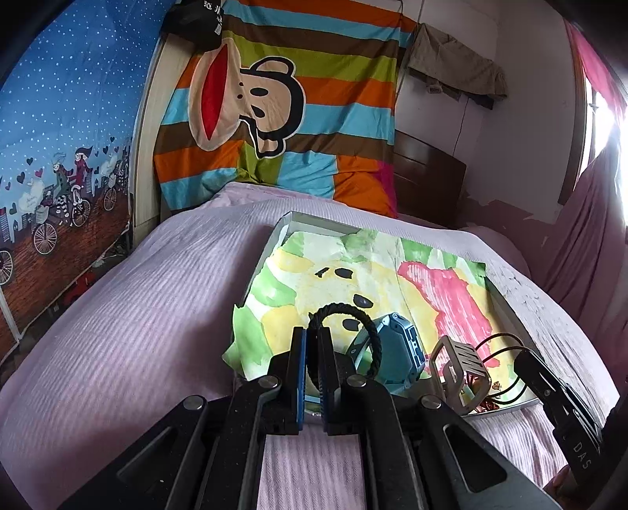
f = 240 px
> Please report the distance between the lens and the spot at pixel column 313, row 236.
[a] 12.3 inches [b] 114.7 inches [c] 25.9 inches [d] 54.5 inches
[a] 12.3 inches
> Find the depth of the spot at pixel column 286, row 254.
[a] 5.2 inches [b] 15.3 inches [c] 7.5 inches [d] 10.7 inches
[d] 10.7 inches
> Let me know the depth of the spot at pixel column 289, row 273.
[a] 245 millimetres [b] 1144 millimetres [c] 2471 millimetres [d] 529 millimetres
[a] 245 millimetres
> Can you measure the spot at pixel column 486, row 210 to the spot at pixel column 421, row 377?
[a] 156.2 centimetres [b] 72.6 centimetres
[a] 156.2 centimetres
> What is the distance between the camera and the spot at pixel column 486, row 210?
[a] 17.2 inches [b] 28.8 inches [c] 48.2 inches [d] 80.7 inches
[c] 48.2 inches
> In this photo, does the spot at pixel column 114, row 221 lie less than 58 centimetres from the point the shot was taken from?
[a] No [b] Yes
[a] No
